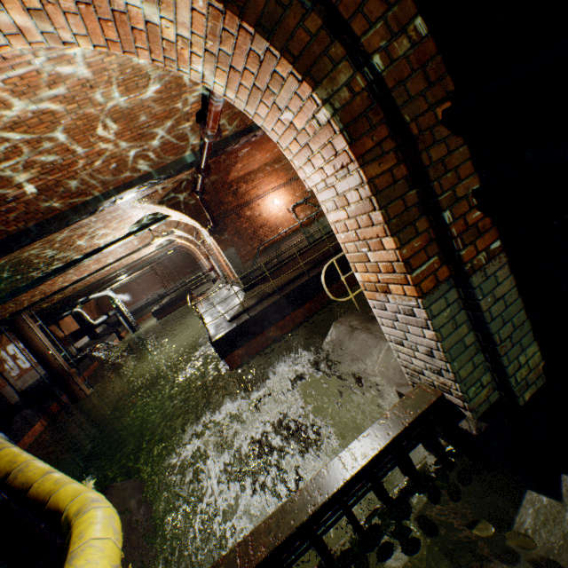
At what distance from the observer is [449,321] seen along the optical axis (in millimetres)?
2010

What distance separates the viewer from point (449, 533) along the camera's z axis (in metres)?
2.00

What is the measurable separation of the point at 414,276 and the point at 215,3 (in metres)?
1.85

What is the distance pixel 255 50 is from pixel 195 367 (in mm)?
25248

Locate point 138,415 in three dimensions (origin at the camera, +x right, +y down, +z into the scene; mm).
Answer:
(-10442, 9484, 20438)

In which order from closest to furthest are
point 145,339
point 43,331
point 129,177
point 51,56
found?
point 51,56 < point 129,177 < point 43,331 < point 145,339

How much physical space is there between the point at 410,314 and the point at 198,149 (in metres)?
5.79

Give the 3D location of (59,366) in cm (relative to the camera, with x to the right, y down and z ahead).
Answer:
(-1245, 461, 1578)

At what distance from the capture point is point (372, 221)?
1.90 m

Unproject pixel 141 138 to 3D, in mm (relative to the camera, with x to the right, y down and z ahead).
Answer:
(-2453, -2499, 4891)

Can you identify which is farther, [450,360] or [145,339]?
[145,339]

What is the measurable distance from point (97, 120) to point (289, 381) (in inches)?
192

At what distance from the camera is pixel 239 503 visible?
3.30m

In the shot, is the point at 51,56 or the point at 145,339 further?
the point at 145,339

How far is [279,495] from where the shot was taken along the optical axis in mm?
3113

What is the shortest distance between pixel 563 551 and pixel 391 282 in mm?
1821

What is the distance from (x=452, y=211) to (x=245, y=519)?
3567 millimetres

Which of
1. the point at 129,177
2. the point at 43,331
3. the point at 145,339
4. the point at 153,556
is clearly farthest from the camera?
the point at 145,339

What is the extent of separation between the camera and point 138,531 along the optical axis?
3338mm

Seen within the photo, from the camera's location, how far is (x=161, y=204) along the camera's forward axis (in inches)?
361

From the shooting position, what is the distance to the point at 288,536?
6.32ft

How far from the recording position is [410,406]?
2361mm

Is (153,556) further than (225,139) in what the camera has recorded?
No
